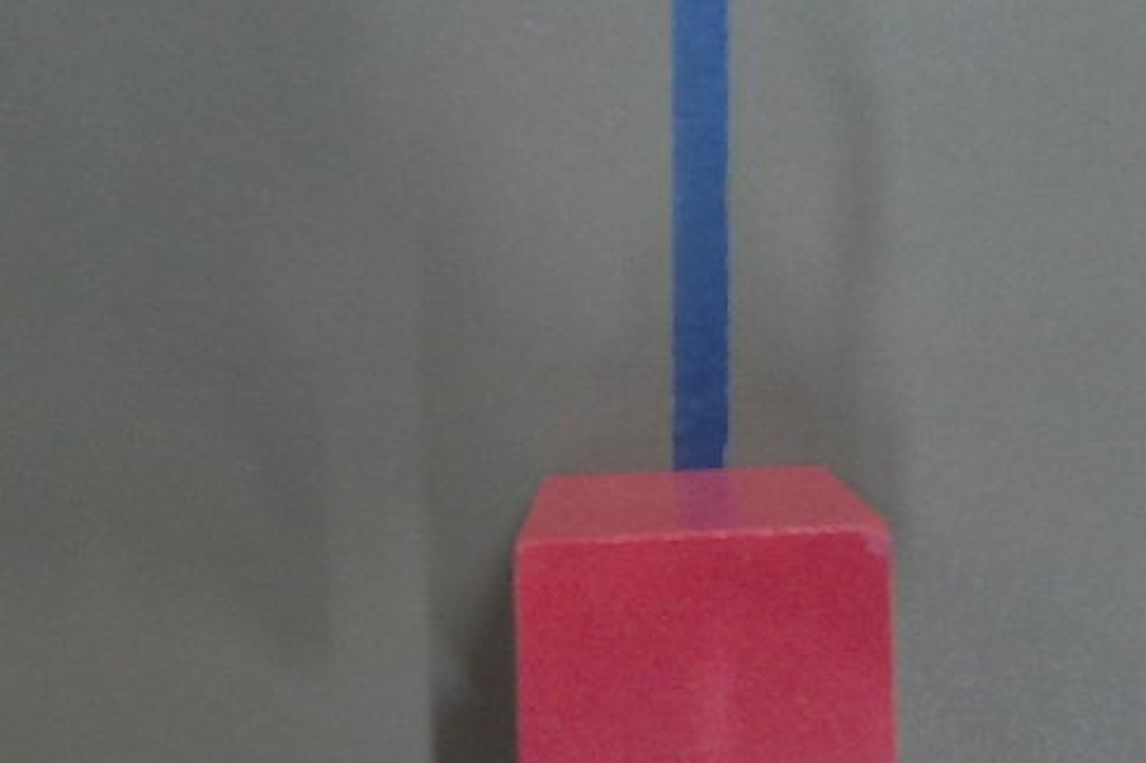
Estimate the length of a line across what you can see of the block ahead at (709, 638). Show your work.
True span ≈ 4.8 cm
Edge pixels: (519, 644), (890, 634)
Span in pixels = √((890 − 519)² + (644 − 634)²) = 371 px
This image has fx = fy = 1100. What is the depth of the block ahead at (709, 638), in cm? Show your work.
Depth = focal length × true span / span in pixels = 1100 × 4.8 / 371 = 14.2 cm
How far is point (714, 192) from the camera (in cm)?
19.6
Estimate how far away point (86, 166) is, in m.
0.194
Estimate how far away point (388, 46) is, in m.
0.196
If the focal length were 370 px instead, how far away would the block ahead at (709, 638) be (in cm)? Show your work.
Depth = focal length × true span / span in pixels = 370 × 4.8 / 371 = 4.8 cm
